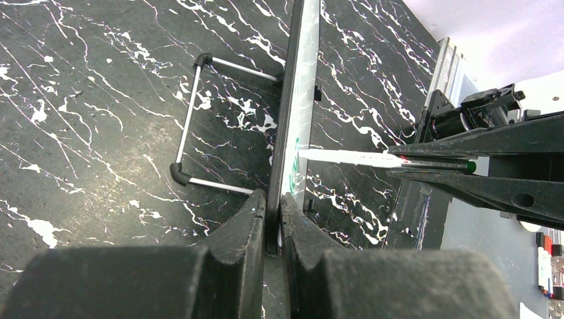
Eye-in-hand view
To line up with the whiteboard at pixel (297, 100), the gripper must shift right.
